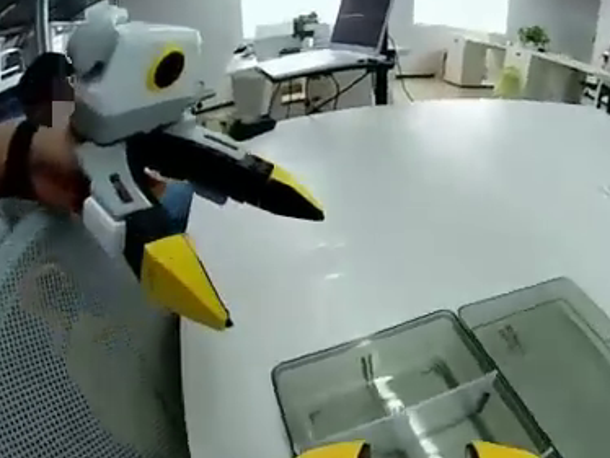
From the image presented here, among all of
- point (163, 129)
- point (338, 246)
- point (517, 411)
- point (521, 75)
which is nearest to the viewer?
point (517, 411)

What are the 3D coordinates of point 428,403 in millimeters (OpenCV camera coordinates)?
(58, 87, 146)

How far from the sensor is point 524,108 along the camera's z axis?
29.32 inches

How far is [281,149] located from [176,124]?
0.38m

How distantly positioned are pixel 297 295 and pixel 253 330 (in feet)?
0.16

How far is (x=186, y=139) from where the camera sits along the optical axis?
0.724 feet

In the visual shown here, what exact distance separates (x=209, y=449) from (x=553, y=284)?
0.29 meters

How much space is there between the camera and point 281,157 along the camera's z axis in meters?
0.56

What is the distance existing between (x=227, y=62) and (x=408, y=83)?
2.42 meters

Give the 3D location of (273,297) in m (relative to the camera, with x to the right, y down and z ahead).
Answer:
(-0.029, 0.059, 0.299)

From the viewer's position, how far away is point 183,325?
0.960 ft

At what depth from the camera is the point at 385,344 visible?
0.20 metres

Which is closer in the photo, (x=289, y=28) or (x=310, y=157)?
(x=310, y=157)

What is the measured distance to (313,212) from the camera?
0.24 m

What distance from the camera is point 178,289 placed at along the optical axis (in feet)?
0.46

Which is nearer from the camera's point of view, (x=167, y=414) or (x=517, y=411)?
(x=517, y=411)

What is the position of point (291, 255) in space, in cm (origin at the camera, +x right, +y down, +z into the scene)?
(-1.4, 2.6, 34.4)

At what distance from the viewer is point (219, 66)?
4.05 m

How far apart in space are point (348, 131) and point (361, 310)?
1.451 feet

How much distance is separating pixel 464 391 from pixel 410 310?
4.34 inches

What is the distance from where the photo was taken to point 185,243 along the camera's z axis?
0.15m

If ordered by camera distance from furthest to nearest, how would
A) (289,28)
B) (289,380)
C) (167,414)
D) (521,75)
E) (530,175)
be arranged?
(521,75) > (289,28) > (530,175) > (167,414) > (289,380)

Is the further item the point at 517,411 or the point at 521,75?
the point at 521,75
